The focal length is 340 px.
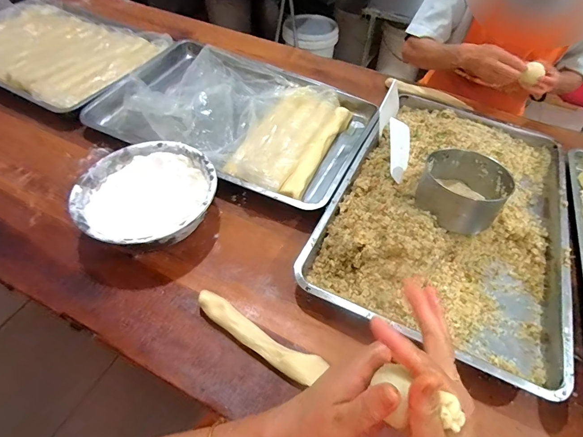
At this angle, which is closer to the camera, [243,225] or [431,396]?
[431,396]

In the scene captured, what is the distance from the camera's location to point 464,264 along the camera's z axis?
56.2 centimetres

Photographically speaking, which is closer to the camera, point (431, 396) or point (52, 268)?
point (431, 396)

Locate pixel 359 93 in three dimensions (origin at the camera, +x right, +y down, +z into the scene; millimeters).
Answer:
(197, -364, 954)

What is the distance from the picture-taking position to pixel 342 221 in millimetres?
592

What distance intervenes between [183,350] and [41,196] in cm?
45.6

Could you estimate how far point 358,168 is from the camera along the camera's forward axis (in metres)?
0.67

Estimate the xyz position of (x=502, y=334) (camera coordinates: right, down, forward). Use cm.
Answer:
(31.7, 17.3, 50.2)

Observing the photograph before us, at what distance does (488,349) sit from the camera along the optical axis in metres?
0.49

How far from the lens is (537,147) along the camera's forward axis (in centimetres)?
72.4

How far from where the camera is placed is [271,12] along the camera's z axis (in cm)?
219.2

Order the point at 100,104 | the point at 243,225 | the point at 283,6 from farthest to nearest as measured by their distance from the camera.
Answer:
the point at 283,6
the point at 100,104
the point at 243,225

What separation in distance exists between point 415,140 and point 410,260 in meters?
0.30

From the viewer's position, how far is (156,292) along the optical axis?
1.831ft

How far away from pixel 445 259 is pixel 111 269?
1.793 feet

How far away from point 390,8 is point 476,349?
1.75 m

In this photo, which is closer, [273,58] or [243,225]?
[243,225]

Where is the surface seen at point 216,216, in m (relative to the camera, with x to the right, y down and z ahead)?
(-0.140, -0.005, 0.642)

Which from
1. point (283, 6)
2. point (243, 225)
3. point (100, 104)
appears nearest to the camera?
point (243, 225)

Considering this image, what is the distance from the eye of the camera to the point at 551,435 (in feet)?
1.43

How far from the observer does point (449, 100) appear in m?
0.86

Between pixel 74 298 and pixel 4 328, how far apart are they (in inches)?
35.57

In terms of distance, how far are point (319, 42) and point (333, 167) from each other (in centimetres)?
138.7
